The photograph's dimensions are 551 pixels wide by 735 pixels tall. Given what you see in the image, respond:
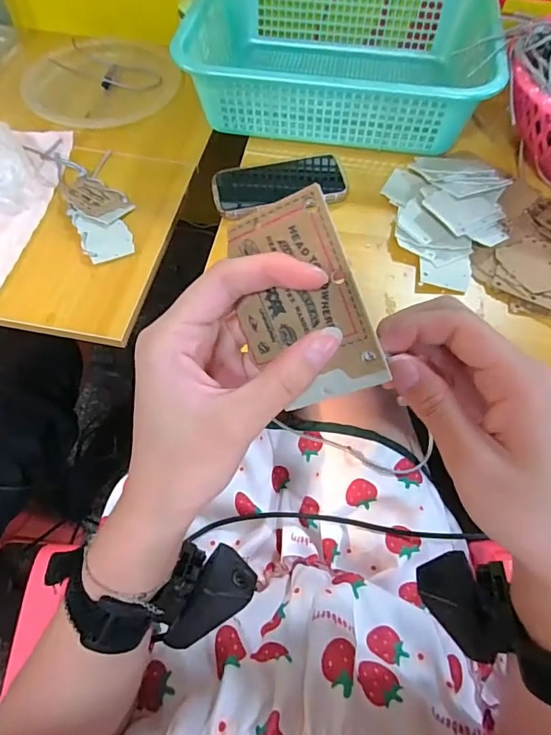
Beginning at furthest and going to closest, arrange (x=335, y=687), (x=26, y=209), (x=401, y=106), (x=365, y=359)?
1. (x=26, y=209)
2. (x=401, y=106)
3. (x=335, y=687)
4. (x=365, y=359)

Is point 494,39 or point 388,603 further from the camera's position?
point 494,39

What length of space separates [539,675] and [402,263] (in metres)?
0.387

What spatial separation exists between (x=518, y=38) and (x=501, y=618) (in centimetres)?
61.1

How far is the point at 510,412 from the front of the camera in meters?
0.183

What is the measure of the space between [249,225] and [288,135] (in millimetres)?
480

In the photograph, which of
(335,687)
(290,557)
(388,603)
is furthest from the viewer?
(290,557)

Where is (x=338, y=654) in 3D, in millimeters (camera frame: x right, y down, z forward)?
(40, 181, 287)

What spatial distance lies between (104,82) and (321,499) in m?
0.719

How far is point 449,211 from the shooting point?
50.0 centimetres

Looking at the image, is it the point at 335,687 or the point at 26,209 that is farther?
the point at 26,209

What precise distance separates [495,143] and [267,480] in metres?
0.554

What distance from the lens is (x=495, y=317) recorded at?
0.480m

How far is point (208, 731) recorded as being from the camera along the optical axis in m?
0.255

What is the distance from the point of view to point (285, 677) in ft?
0.937

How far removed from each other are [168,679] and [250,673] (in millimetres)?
67

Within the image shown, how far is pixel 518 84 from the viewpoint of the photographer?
20.21 inches

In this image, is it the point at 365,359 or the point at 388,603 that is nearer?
the point at 365,359

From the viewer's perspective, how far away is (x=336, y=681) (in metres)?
0.276

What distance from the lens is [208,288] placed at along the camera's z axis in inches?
7.19

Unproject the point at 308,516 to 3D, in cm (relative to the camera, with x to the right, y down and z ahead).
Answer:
(3.4, 15.5, 47.2)

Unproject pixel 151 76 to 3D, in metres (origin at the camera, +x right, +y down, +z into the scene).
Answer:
(-0.202, -0.473, 0.741)

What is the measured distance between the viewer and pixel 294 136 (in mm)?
600
